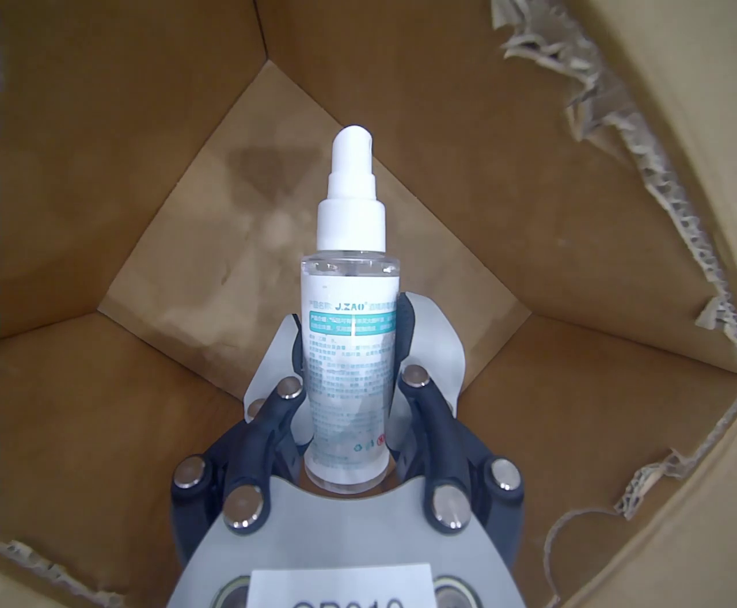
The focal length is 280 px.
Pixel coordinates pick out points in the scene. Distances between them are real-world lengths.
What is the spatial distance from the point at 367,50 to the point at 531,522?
26.2cm

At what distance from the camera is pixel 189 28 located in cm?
11.0

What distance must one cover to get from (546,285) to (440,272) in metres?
0.077

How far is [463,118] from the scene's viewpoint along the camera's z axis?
0.116 m

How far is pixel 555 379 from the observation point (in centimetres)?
19.9

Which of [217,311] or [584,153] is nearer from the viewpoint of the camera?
[584,153]

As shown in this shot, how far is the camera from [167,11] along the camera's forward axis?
0.096m

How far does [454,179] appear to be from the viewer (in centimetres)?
16.2

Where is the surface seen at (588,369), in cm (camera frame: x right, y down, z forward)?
(15.5, 4.9, 18.3)

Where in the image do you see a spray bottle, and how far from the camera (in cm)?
(352, 270), 9.5 cm

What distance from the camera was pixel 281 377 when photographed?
91mm

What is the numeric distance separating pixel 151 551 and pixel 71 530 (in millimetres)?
33

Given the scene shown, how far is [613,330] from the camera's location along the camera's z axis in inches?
6.85

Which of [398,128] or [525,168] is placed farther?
[398,128]

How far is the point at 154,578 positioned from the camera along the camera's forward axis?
0.104 meters

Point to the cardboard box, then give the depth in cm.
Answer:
(547, 242), 15.0 cm

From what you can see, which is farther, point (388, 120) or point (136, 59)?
point (388, 120)

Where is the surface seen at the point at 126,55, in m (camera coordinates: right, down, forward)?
(-0.089, -0.092, 0.096)

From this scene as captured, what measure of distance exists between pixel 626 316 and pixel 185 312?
0.955ft
